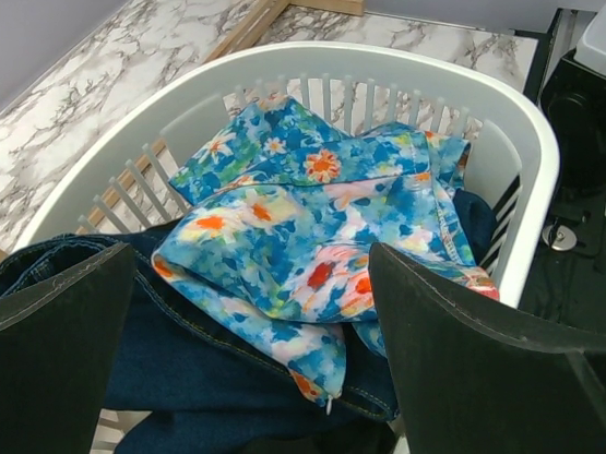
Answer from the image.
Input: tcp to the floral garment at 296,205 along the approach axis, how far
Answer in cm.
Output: About 11.7 cm along the axis.
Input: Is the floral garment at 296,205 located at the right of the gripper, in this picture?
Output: yes
